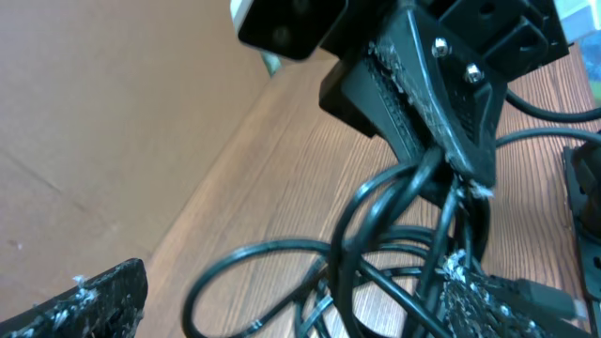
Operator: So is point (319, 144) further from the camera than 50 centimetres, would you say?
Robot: Yes
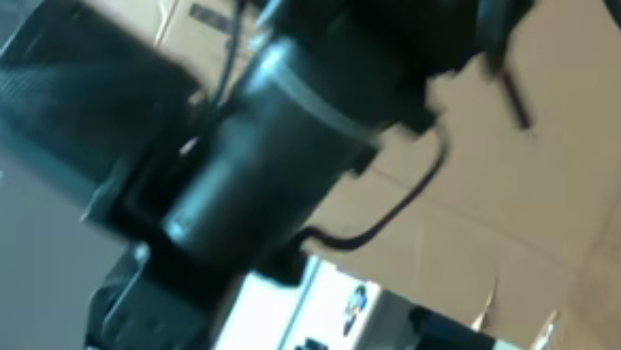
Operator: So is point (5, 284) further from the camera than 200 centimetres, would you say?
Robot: Yes
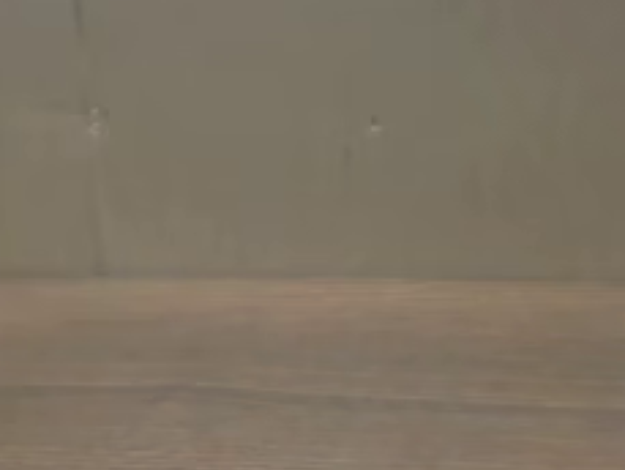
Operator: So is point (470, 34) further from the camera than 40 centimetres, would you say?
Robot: Yes
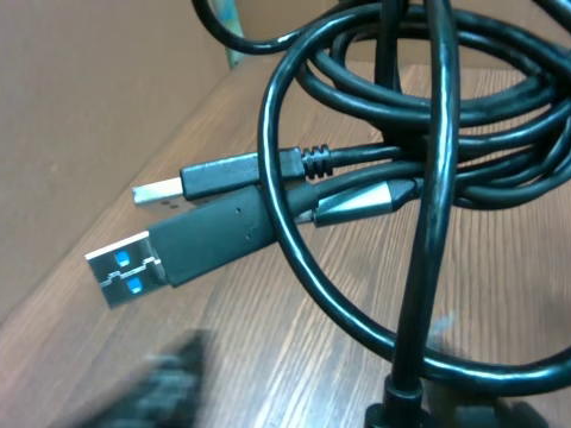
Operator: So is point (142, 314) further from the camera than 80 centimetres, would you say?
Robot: No
